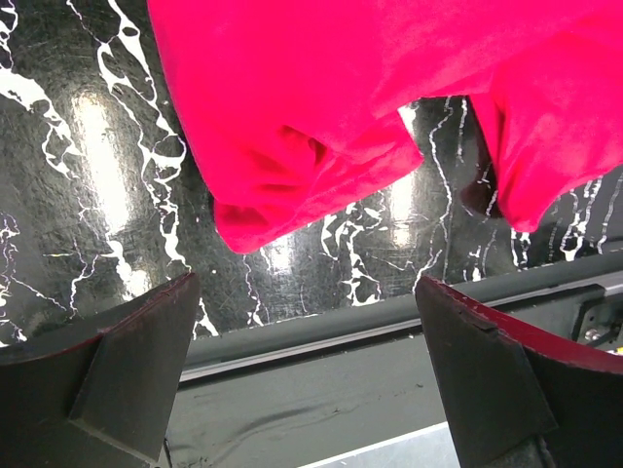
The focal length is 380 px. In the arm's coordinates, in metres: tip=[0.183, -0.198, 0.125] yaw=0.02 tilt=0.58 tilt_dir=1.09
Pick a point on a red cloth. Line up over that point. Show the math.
Red cloth: at (288, 90)
Where the gripper would land: (267, 222)
Offset right in the image ≈ 0.008 m
Offset up in the image ≈ 0.072 m
Image right, in the arm's axes = (cos(yaw), sin(yaw)) = (cos(0.02), sin(0.02)) = (1.000, 0.020)
Image up, in the arm's axes = (-sin(yaw), cos(yaw)) = (-0.020, 1.000)
Move = offset right × image right + offset up × image up = 0.008 × (1.000, 0.020) + 0.072 × (-0.020, 1.000) = (0.007, 0.072) m
Target = tip + move = (0.183, -0.198) + (0.007, 0.072) = (0.190, -0.126) m
Distance to move = √(0.007² + 0.072²) = 0.072 m
Lined up before moving (within 0.02 m)? 0.072 ≥ 0.02, so no
